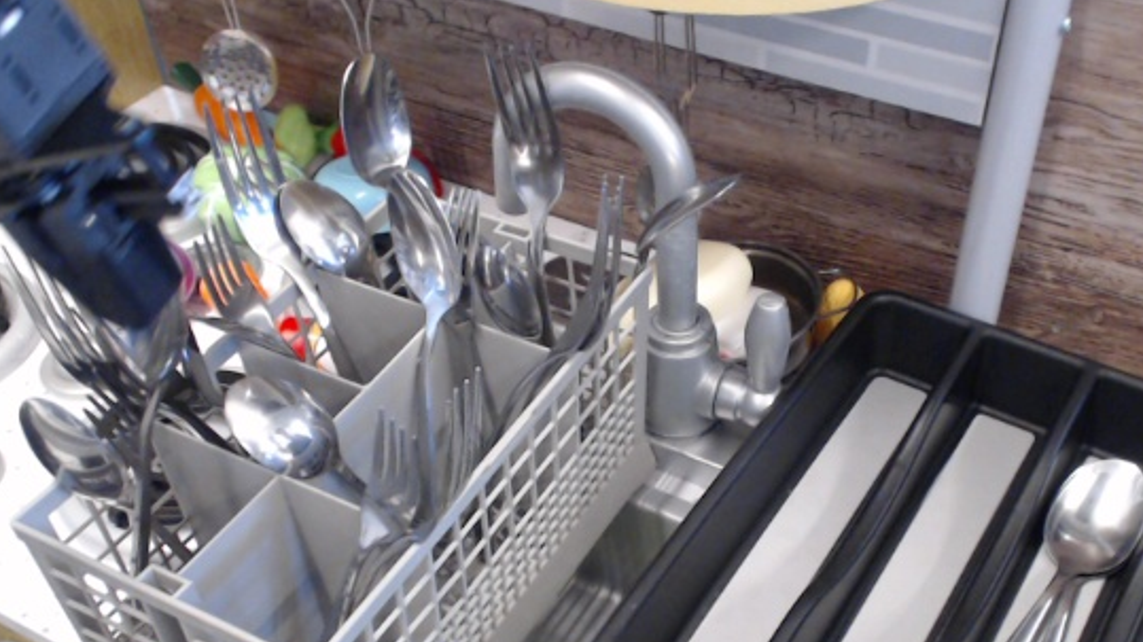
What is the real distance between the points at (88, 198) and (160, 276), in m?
0.044
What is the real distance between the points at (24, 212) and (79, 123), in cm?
3.6
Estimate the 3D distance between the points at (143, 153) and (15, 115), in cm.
3.8
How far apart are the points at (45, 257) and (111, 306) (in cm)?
2.8
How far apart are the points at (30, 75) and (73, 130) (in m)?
0.018
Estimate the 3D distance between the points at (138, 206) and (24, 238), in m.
0.045
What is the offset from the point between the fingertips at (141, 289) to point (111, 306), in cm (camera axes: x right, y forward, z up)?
-0.8, -0.4, -0.6
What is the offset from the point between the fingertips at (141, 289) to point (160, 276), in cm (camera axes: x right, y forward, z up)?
0.9, -0.8, 0.3
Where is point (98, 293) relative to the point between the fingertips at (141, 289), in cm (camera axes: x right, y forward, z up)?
-1.0, -0.9, -0.3
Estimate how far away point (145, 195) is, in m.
0.379
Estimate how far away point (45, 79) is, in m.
0.373
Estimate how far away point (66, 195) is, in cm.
38.3
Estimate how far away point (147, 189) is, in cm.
38.0
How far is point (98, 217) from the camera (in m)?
0.387
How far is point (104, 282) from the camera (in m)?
0.407
